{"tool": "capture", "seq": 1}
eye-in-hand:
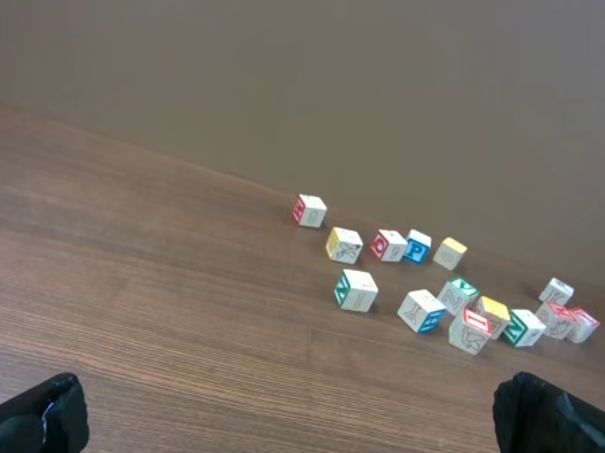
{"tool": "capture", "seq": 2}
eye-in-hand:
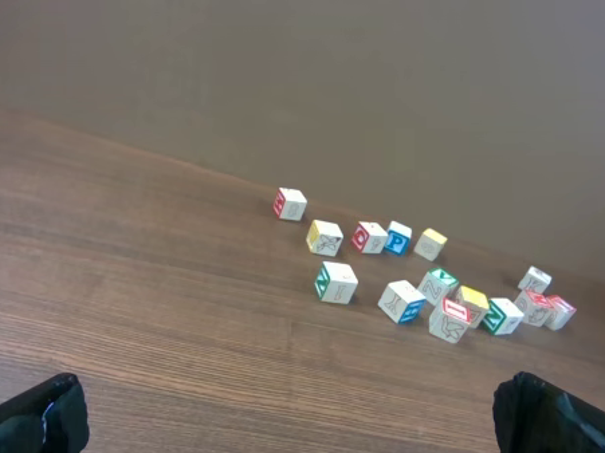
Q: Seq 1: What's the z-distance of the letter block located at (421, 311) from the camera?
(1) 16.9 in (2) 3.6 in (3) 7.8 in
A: 1
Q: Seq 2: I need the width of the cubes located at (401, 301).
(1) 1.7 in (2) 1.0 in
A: 1
